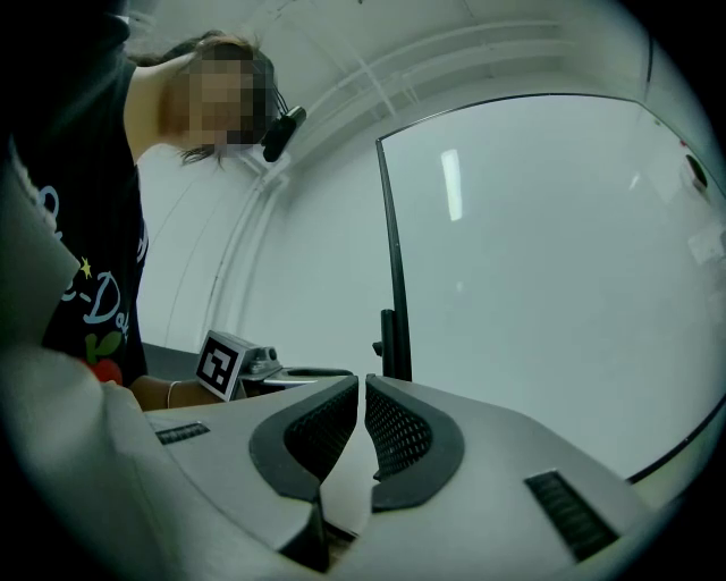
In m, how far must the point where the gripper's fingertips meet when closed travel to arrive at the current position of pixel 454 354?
0.16

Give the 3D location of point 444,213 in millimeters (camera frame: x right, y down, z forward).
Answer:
(140, -131, 272)

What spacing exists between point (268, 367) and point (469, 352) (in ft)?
0.84

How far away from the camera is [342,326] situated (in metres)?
0.83

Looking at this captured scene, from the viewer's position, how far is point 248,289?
1.20 m

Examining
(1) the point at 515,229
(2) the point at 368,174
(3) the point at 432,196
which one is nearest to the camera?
(1) the point at 515,229

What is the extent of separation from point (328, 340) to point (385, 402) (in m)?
0.82

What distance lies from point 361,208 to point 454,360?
1.05 m

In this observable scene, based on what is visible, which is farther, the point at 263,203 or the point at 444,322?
the point at 263,203

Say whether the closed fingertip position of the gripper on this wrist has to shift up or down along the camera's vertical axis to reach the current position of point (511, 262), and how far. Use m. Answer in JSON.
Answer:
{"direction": "up", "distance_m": 0.089}

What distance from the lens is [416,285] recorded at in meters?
0.26

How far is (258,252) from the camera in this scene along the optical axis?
132.9 centimetres

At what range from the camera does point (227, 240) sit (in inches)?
43.51

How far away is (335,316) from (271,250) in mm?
1034

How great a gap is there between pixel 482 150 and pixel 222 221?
161.6 cm

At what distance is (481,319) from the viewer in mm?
200

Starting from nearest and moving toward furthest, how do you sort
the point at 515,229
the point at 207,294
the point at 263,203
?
the point at 515,229, the point at 207,294, the point at 263,203

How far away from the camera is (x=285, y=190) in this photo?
167.5 centimetres

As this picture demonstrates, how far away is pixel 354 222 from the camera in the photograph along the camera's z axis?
102.6 cm

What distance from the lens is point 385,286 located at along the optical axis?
77.0cm

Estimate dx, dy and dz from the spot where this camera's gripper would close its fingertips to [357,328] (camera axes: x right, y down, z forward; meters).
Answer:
(-0.023, 0.132, 0.670)

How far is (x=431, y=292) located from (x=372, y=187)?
1.06 metres

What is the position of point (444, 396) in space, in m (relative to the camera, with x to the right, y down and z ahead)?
(0.041, 0.055, 0.075)

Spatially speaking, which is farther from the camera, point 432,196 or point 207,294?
point 207,294

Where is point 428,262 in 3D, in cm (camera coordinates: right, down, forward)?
(10.2, -4.1, 26.3)

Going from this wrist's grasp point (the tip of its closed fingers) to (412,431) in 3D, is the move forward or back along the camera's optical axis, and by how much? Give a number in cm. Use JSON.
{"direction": "back", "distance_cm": 4.1}

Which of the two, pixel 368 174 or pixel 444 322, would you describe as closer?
pixel 444 322
